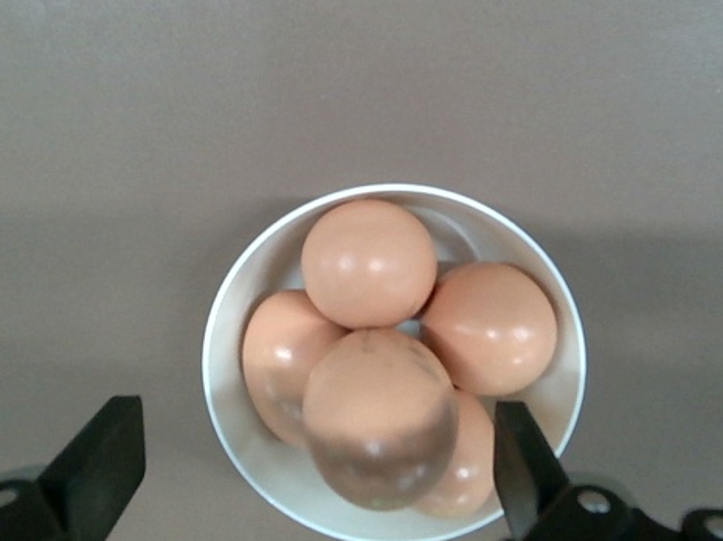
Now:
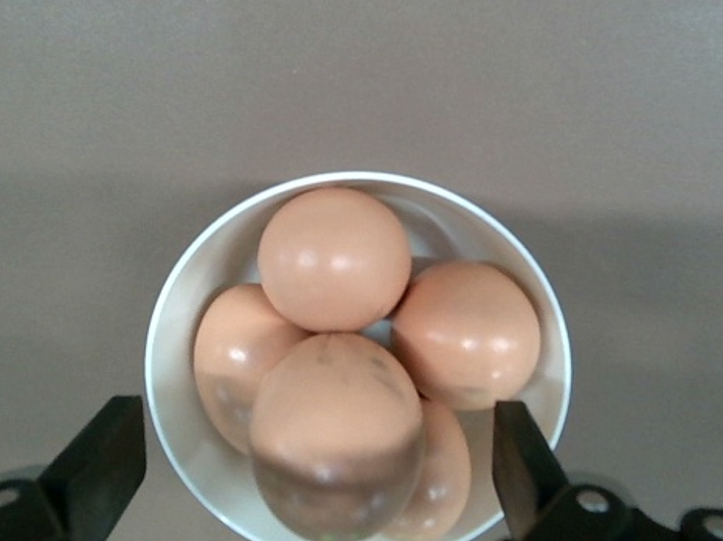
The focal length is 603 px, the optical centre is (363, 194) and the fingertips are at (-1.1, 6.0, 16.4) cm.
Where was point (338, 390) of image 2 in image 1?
[383, 374]
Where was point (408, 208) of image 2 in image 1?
[433, 217]
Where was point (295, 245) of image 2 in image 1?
[336, 251]
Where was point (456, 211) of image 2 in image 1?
[477, 217]
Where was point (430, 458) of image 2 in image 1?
[461, 438]
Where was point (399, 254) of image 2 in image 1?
[426, 258]
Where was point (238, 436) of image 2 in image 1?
[284, 427]
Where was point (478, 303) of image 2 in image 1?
[500, 298]
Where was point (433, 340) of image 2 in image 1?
[461, 332]
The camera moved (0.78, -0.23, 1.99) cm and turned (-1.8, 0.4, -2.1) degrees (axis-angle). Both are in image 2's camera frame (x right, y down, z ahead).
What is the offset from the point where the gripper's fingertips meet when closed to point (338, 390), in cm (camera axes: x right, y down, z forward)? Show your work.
In image 1: (383, 374)
Lens distortion: small
With the camera's turn undone = (383, 374) rotated by (1.8, -0.4, 2.1) degrees = (372, 354)
Disparity in y = 354 - 390 = -36 px
Pixels from centre = 354 - 194 = 160 px
Depth = (focal length * move down - pixels from centre * move ahead) / disparity = (603 * (-0.23) - 160 * 1.99) / (-36) = (-138.69 - 318.4) / (-36) = -457.09 / (-36) = 12.7 cm
Right of the camera = (x - centre x) * depth / focal length = (338 - 363) * 12.7 / 603 = -0.5 cm
Down from the camera = (y - centre y) * depth / focal length = (390 - 194) * 12.7 / 603 = 4.1 cm
Offset = (right, down, depth) - fingertips = (-0.5, 4.1, 12.7) - (-1.1, 6.0, 16.4) = (0.6, -1.9, -3.7) cm
If I closed now, would that point be between the fingertips? no
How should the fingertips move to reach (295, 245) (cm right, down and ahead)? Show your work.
In image 1: (336, 251)
Lens distortion: small
With the camera's turn undone = (336, 251) rotated by (1.8, -0.4, 2.1) degrees = (330, 231)
Disparity in x = 330 - 295 = 35 px
Pixels from centre = 330 - 363 = -33 px
Depth = (focal length * move right - pixels from centre * move ahead) / disparity = (603 * 0.78 - (-33) * 1.99) / 35 = (470.34 - (-65.67)) / 35 = 536.01 / 35 = 15.3 cm
Right of the camera = (x - centre x) * depth / focal length = (295 - 363) * 15.3 / 603 = -1.7 cm
Down from the camera = (y - centre y) * depth / focal length = (245 - 194) * 15.3 / 603 = 1.3 cm
Offset = (right, down, depth) - fingertips = (-1.7, 1.3, 15.3) - (-1.1, 6.0, 16.4) = (-0.6, -4.7, -1.1) cm
If I closed now, would that point be between the fingertips? no
